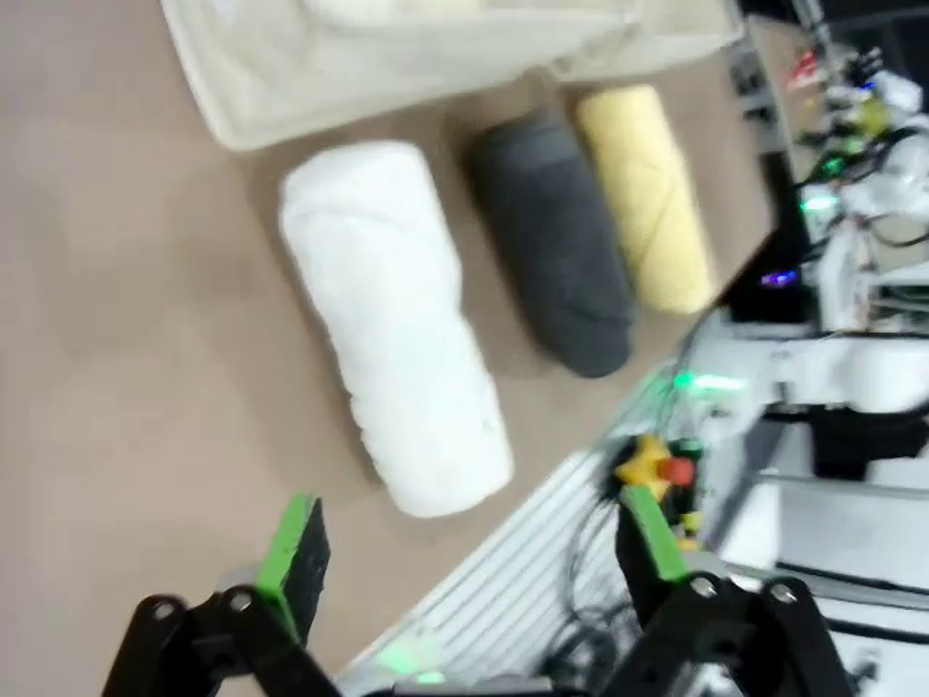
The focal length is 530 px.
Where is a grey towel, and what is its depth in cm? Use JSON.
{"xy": [537, 189], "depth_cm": 34.4}
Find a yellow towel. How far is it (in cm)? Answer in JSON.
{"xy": [636, 153], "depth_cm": 44.1}
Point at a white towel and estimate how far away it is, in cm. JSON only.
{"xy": [363, 221], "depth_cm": 24.4}
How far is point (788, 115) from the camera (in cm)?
152.4
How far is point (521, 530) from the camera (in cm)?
61.8
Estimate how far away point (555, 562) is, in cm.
66.0
